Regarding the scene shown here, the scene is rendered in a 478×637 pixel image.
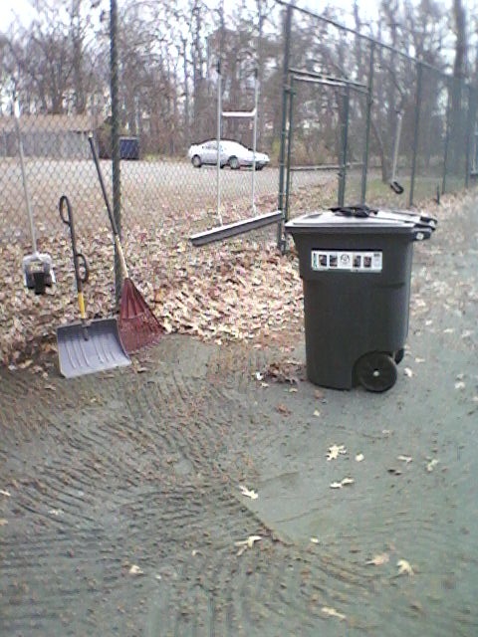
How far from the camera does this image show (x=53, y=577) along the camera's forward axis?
8.96 ft

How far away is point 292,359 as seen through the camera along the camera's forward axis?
5234 millimetres

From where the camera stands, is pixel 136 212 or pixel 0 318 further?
pixel 136 212

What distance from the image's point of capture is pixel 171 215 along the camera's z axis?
8992mm

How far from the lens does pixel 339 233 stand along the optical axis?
4387mm

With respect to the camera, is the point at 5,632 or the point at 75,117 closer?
the point at 5,632

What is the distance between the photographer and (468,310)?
22.7ft

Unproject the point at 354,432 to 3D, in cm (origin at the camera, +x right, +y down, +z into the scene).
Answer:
(71, 70, 409)

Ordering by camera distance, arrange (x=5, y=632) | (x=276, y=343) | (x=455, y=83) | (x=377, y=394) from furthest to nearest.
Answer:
(x=455, y=83) → (x=276, y=343) → (x=377, y=394) → (x=5, y=632)

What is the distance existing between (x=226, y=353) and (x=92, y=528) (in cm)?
243

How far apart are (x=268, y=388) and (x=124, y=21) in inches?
128

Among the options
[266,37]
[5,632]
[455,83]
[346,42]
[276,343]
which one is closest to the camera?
[5,632]

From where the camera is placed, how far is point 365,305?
4453mm

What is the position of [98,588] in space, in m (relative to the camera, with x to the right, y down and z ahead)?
(-0.57, 1.08, 2.66)

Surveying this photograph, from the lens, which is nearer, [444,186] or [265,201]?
[265,201]

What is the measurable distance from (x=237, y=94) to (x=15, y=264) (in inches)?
121

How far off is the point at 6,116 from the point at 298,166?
428 centimetres

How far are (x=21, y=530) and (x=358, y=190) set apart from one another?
9.41m

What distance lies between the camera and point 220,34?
7.16 m

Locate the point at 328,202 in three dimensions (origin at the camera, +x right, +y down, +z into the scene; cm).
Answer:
(135, -176, 1008)

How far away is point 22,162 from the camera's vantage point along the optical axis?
15.4 ft

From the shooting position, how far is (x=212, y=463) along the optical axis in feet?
12.1

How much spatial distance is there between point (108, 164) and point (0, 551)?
3.82 meters
